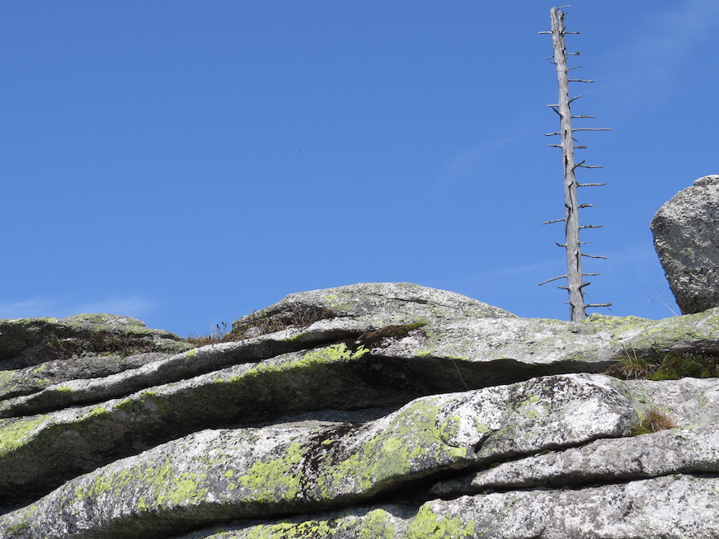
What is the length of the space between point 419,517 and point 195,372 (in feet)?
20.7

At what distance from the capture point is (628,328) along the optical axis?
1366 cm

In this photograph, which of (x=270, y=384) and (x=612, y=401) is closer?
(x=612, y=401)

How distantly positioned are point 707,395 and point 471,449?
3.43 meters

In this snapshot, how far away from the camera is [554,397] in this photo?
1171 centimetres

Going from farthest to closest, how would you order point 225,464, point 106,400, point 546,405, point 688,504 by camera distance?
point 106,400, point 225,464, point 546,405, point 688,504

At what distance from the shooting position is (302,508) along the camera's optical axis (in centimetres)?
1277

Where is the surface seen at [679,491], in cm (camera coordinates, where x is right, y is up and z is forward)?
(375, -261, 1006)

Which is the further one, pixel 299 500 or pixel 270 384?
pixel 270 384

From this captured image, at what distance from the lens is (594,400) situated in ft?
37.5

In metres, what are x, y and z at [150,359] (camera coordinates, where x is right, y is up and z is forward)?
(-4.49, -1.94, 18.49)

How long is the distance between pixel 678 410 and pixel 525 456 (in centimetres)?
234

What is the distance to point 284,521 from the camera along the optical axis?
42.4 ft

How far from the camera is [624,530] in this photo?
32.9 ft

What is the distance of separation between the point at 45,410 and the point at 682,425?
42.2 ft

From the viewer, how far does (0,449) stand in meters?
17.2

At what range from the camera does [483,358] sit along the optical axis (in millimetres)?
13584

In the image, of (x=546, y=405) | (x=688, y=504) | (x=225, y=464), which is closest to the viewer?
(x=688, y=504)

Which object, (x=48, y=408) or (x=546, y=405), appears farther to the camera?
(x=48, y=408)

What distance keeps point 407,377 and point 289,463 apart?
255 centimetres

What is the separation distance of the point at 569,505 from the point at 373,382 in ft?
16.3

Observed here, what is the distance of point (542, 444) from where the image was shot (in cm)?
1130

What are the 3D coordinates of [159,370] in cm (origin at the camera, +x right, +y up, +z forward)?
(-381, -193, 1643)
